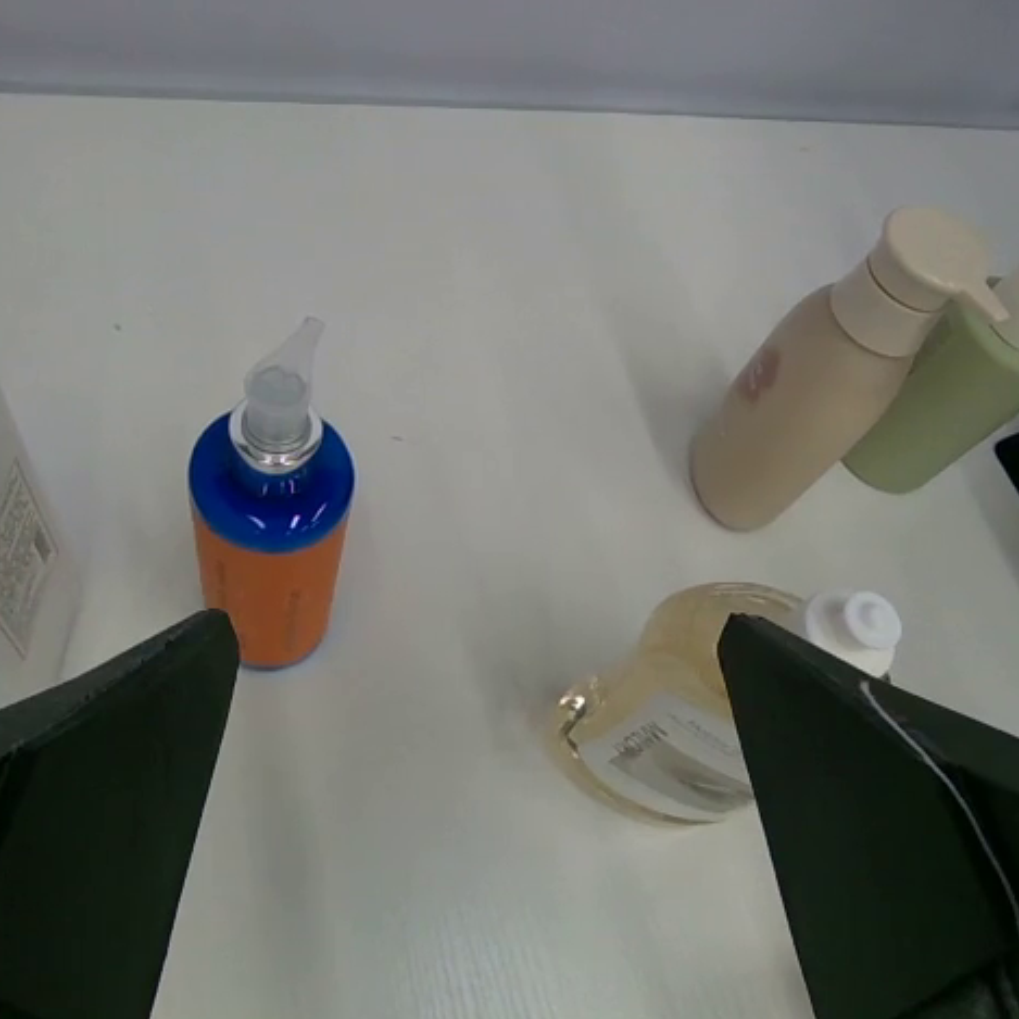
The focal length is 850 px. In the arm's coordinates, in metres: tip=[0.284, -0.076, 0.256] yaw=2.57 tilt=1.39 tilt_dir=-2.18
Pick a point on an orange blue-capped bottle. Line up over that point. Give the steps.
Orange blue-capped bottle: pixel (274, 570)
Going straight down, the gripper lands at: (351, 857)
Gap right in the picture: about -0.043 m
Gap up in the picture: about 0.073 m
Picture right, in the arm's axes = (cos(yaw), sin(yaw)) = (cos(2.57), sin(2.57)) = (-0.841, 0.541)
Picture up, in the arm's axes = (-sin(yaw), cos(yaw)) = (-0.541, -0.841)
Move = gap right * picture right + gap up * picture up = -0.043 * (-0.841, 0.541) + 0.073 * (-0.541, -0.841) = (-0.003, -0.085) m
Target = tip + move = (0.284, -0.076) + (-0.003, -0.085) = (0.281, -0.161) m
Distance to move = sqrt((-0.003)^2 + (-0.085)^2) = 0.085 m
Already lined up (within 0.02 m)? 0.085 >= 0.02, so no
